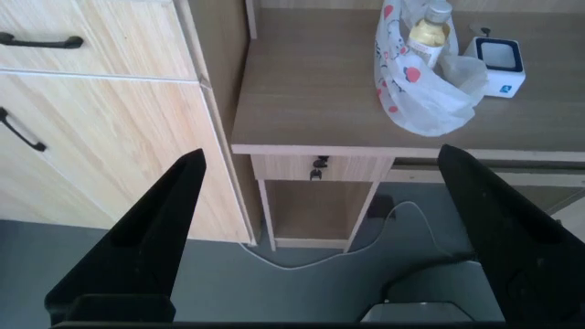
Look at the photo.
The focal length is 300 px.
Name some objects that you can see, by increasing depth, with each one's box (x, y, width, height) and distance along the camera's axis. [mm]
yellow bottle: [407, 0, 45, 69]; 519 mm
white plastic bag: [375, 0, 112, 136]; 526 mm
light wooden cabinet: [0, 0, 261, 244]; 529 mm
white square device: [463, 37, 63, 61]; 611 mm

